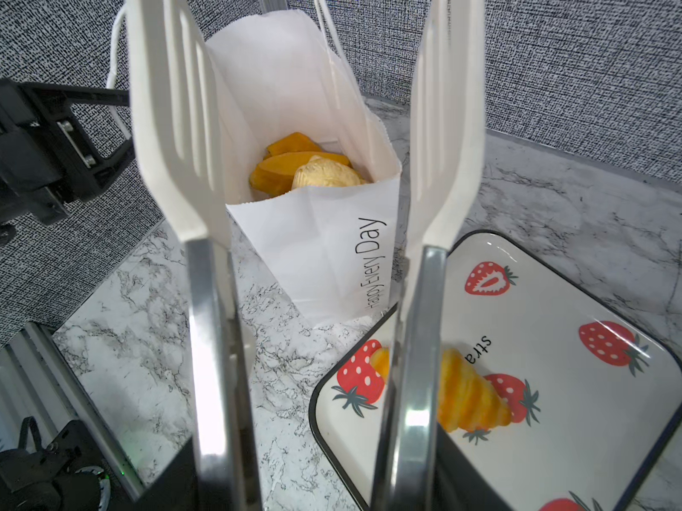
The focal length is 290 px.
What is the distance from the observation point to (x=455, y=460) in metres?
0.074

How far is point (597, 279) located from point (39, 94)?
56.9 centimetres

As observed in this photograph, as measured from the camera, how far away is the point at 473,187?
6.5cm

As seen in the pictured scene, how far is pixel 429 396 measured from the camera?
0.062 metres

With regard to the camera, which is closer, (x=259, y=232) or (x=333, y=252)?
(x=259, y=232)

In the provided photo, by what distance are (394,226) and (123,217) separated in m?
0.577

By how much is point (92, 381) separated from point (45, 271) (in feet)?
0.693

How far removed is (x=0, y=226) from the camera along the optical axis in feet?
0.516

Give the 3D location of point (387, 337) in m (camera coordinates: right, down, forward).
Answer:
(0.060, 0.100, 0.386)

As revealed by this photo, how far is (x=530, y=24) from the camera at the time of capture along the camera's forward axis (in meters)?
0.419

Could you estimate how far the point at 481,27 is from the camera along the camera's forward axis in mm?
66

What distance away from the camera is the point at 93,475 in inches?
13.52

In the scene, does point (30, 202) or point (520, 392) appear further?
point (520, 392)

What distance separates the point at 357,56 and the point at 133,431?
71.5 cm

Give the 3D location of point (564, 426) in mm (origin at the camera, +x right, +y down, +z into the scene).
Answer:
(241, 172, 330)

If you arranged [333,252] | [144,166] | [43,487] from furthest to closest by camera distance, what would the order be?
[43,487] → [333,252] → [144,166]

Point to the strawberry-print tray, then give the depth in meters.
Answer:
[545,420], 0.334 meters

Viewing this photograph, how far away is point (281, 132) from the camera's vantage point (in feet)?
1.116
